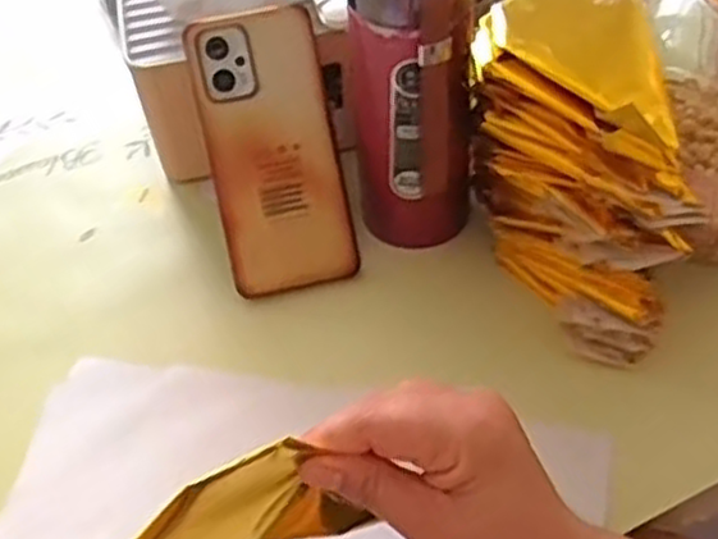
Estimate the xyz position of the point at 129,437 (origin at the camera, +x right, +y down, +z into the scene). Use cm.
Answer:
(-12.3, 9.0, 48.4)

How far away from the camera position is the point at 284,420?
473 mm

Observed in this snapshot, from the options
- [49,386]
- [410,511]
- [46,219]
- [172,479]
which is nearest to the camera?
[410,511]

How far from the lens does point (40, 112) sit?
67.1cm

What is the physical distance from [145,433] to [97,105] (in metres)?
0.287

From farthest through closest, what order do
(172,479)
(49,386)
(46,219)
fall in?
1. (46,219)
2. (49,386)
3. (172,479)

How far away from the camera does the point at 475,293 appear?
0.535 m

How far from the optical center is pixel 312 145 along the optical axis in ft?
1.740

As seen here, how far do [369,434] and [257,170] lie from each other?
0.223 metres

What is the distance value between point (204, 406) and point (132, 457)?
0.149 ft

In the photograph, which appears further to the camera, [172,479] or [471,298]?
[471,298]

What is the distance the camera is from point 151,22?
560 millimetres

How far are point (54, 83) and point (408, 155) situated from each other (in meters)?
0.332

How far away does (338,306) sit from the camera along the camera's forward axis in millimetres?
533

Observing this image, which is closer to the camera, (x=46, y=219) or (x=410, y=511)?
(x=410, y=511)

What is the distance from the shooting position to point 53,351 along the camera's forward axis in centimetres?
52.7

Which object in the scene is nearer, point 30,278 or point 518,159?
point 518,159

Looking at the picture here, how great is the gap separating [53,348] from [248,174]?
0.154 metres

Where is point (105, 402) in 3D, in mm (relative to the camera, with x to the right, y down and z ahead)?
(-141, 74, 501)

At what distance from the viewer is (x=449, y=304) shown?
0.535m

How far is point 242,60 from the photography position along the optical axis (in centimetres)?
52.1

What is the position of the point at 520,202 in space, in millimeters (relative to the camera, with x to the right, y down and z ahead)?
(91, -37, 503)

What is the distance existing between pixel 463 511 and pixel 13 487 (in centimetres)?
25.5
